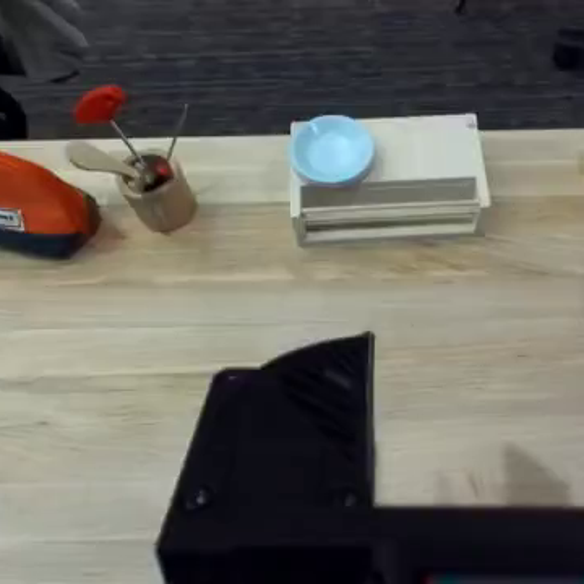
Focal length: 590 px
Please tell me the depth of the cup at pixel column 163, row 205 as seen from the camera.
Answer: roughly 56.5 cm
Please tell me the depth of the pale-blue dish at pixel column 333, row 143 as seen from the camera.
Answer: roughly 56.2 cm
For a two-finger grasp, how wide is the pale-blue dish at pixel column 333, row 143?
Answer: roughly 7.8 cm
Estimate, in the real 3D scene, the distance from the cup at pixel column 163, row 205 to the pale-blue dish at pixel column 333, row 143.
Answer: roughly 17.3 cm
